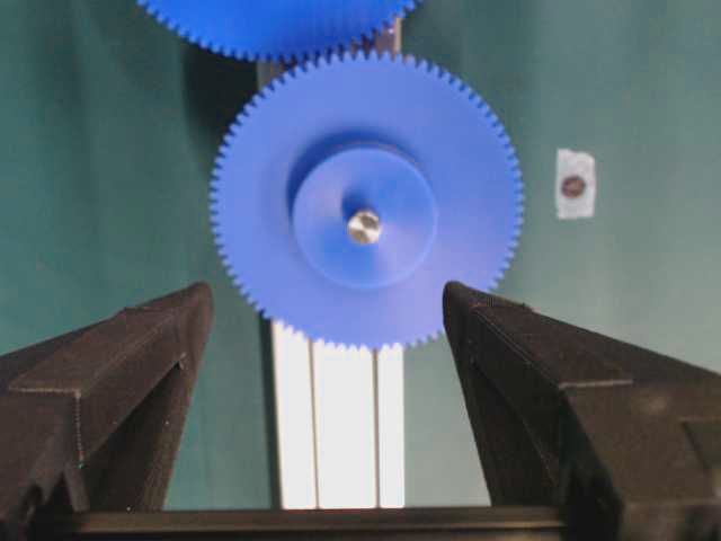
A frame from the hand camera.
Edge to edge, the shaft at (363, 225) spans 1.2 cm.
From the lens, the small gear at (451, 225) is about 28.5 cm away.
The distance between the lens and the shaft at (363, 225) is 26.7 cm.
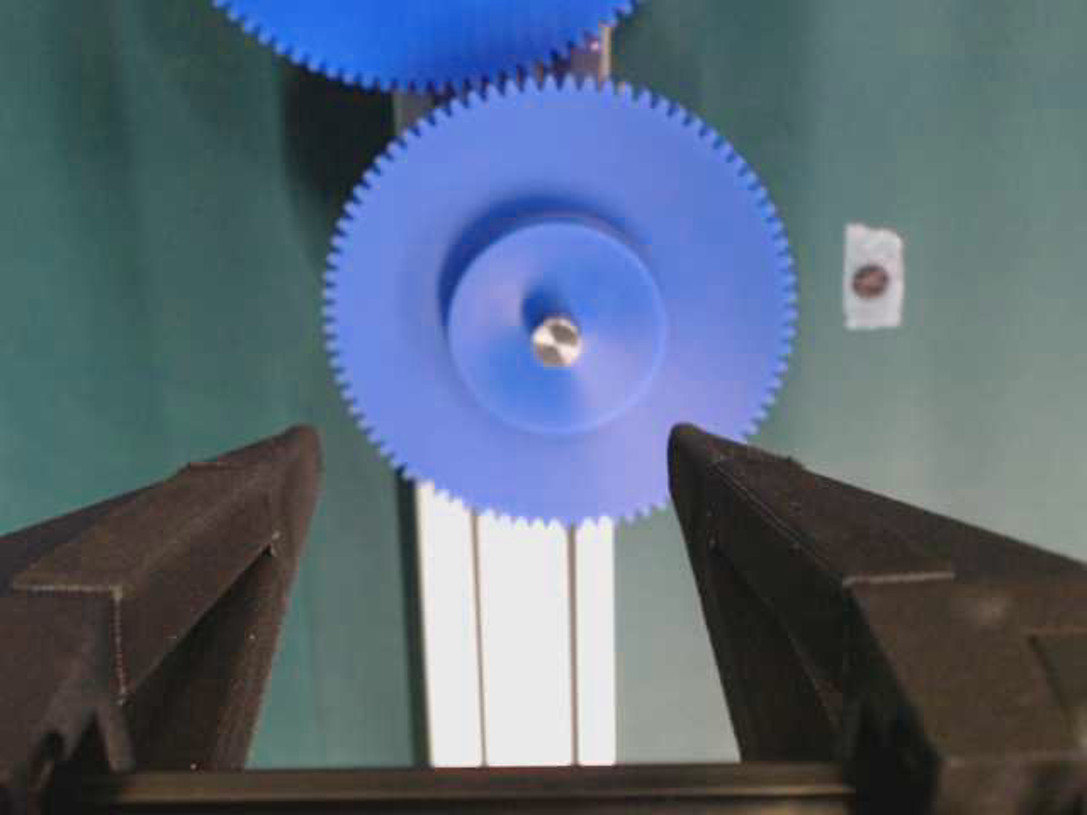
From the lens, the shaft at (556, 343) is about 26.7 cm away.
